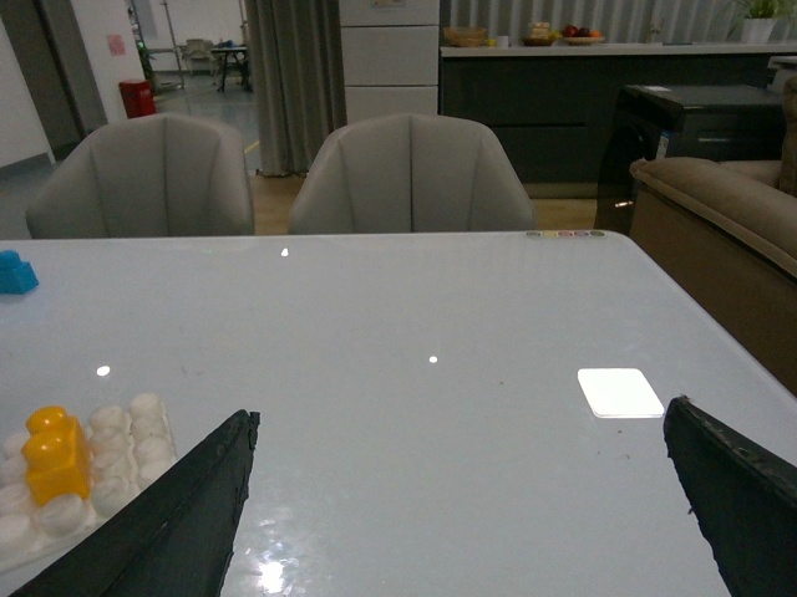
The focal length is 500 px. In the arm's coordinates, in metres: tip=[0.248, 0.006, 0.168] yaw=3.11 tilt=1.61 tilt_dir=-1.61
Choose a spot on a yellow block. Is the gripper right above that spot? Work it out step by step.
Yellow block: at (54, 452)
Spot straight below the gripper: below the image
Offset right in the image ~ -0.266 m
Offset up in the image ~ 0.190 m
Image right, in the arm's axes = (cos(yaw), sin(yaw)) = (cos(3.11), sin(3.11)) = (-1.000, 0.032)
Image up, in the arm's axes = (-sin(yaw), cos(yaw)) = (-0.032, -1.000)
Move = offset right * image right + offset up * image up = -0.266 * (-1.000, 0.032) + 0.190 * (-0.032, -1.000) = (0.260, -0.199) m
New position = tip + move = (0.248, 0.006) + (0.260, -0.199) = (0.508, -0.193) m
Length of the move = sqrt(0.260**2 + (-0.199)**2) = 0.327 m
Lined up (within 0.02 m)? 0.327 >= 0.02, so no
